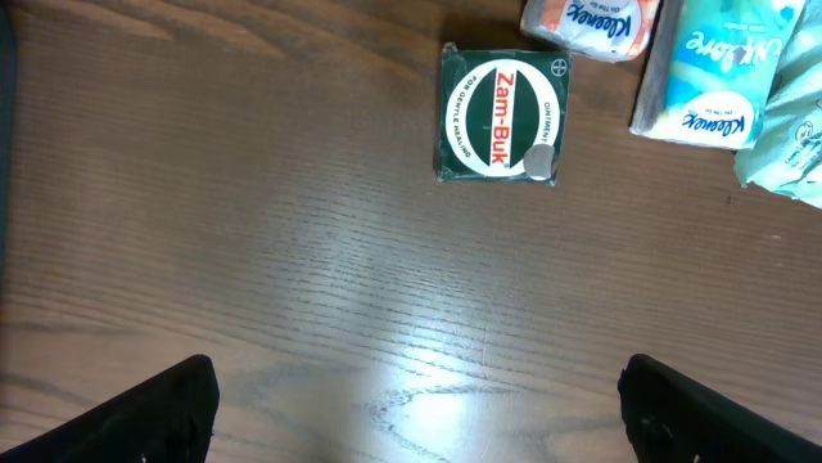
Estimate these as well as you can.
The square dark-green Zam-Buk ointment box at pixel (504, 84) is roughly 6 cm across.
